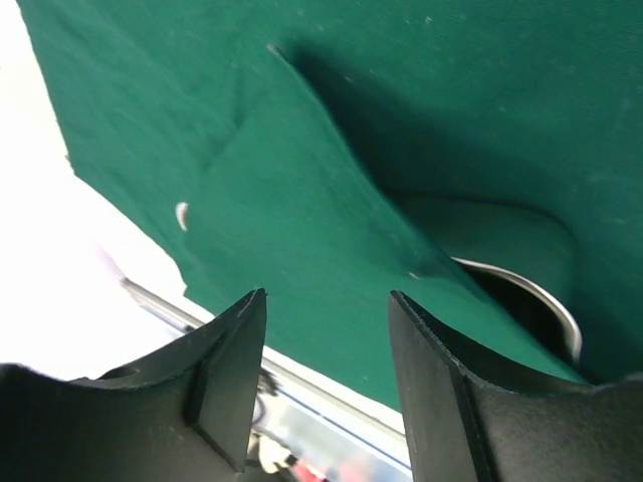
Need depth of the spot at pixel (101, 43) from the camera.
265 millimeters.
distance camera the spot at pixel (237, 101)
224 millimeters.
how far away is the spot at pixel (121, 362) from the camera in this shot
840 millimeters.
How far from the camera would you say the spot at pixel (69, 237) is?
673 millimeters.
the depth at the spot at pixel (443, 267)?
153 millimeters.
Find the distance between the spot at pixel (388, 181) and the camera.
202 millimeters.
